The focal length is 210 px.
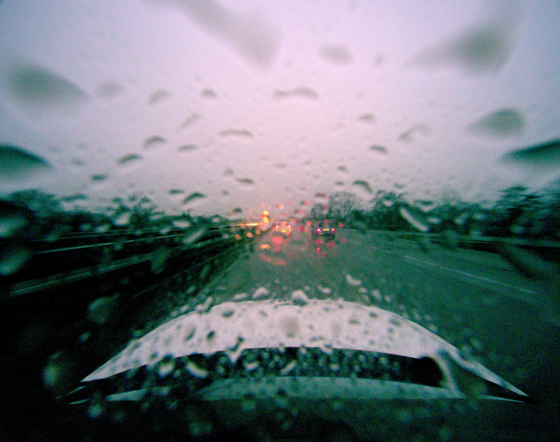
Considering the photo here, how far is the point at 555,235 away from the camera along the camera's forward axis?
17240mm

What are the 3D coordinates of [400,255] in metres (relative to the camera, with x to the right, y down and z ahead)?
(4.90, 1.48, 8.84)

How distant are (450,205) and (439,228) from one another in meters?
4.43

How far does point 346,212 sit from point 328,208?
4.79ft

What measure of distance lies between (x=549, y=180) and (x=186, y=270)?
28.6 meters

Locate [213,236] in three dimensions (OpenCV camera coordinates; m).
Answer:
(-3.34, 0.79, 10.00)

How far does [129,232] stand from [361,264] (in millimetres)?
7139

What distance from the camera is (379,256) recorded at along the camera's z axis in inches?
344

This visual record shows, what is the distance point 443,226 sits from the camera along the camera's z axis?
24.1 meters

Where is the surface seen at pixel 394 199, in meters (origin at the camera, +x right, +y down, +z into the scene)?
(18.99, -3.45, 35.91)

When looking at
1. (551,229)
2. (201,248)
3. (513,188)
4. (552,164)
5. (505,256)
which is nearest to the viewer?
(201,248)

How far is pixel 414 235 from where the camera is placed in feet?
62.8

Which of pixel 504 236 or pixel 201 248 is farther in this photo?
pixel 504 236

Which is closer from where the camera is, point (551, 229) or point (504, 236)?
point (551, 229)

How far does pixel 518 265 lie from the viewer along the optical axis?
6731 millimetres

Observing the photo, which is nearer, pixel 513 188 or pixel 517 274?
pixel 517 274

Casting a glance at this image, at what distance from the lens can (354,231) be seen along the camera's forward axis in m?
16.2

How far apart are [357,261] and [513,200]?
141 ft

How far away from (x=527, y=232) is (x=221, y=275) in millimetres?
27793

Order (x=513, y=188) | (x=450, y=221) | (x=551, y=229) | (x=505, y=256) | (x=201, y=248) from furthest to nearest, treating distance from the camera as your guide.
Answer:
(x=513, y=188), (x=450, y=221), (x=551, y=229), (x=505, y=256), (x=201, y=248)

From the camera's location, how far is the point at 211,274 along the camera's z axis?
20.1 feet

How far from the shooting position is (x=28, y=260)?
2.55m

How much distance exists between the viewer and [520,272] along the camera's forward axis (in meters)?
5.96
